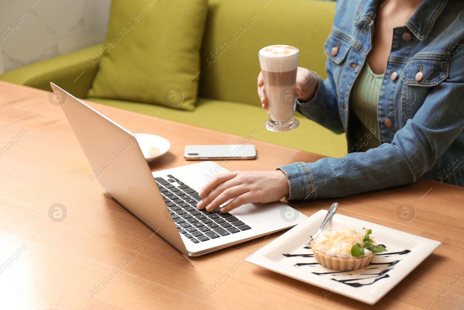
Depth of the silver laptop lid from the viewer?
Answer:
It's 90.4 centimetres away.
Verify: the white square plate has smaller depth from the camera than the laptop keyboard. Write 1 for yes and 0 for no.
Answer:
1
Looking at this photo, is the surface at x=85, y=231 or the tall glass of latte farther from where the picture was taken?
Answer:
The tall glass of latte is further away.
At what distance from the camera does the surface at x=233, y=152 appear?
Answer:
About 118.3 centimetres.
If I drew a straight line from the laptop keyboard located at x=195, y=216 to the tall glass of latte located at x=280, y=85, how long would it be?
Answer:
Best guess: 33.8 centimetres.
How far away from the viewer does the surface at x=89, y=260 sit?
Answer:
Maybe 88.0 centimetres.
